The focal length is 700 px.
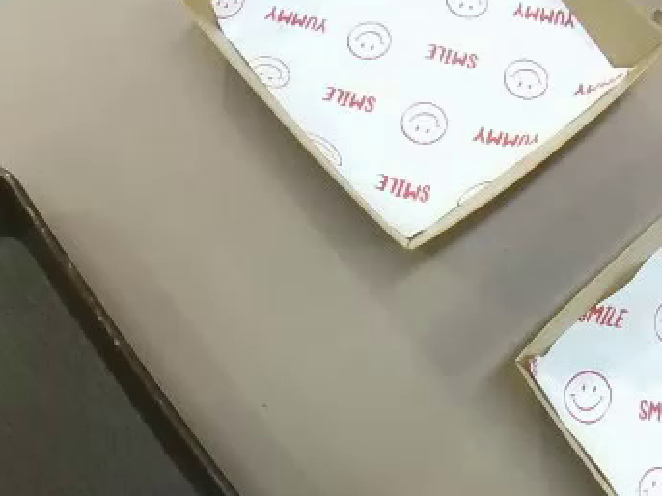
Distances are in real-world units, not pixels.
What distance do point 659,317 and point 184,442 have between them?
17.8cm

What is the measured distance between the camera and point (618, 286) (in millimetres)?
241

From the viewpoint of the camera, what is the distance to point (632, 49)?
0.252m

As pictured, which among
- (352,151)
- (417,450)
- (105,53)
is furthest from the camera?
(105,53)

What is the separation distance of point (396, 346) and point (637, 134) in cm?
12.8

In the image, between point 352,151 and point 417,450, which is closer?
point 417,450

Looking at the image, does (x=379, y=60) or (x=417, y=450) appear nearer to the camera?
(x=417, y=450)

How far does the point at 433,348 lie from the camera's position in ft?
0.800

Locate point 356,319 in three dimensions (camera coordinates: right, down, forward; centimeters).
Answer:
(0.9, 2.5, 24.9)

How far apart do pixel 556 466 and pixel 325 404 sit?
0.085m

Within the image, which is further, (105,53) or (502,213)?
(105,53)

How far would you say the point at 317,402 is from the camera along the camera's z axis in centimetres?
24.3

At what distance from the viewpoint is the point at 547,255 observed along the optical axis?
24.8 centimetres

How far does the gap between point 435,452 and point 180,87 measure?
0.578ft

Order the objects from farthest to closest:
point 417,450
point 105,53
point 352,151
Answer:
point 105,53
point 352,151
point 417,450

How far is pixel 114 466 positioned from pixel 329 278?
0.106 m

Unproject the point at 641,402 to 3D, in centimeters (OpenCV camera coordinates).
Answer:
(11.2, 5.3, 23.0)

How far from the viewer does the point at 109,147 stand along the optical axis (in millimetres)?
278

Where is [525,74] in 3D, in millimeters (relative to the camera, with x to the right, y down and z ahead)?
(77, -70, 265)

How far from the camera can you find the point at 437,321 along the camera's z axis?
0.246 meters

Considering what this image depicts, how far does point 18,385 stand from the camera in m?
0.253

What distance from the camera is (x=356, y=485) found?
234 mm

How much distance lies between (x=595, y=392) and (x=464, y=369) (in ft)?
0.160
